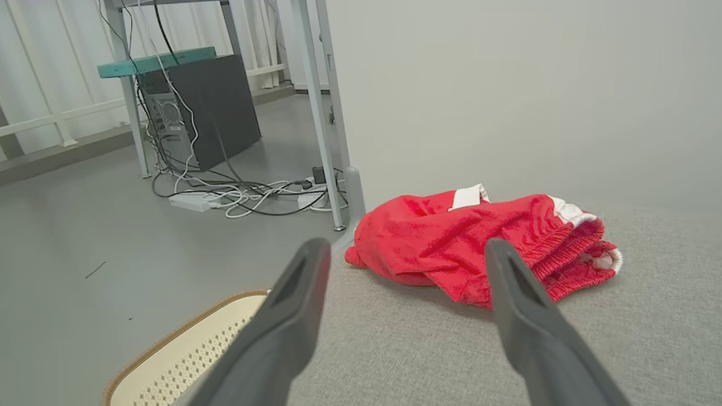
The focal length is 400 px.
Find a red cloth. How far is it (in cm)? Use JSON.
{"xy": [421, 237], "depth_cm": 32.9}
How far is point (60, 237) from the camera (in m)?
1.46
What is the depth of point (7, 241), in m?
1.49
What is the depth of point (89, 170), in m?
2.19
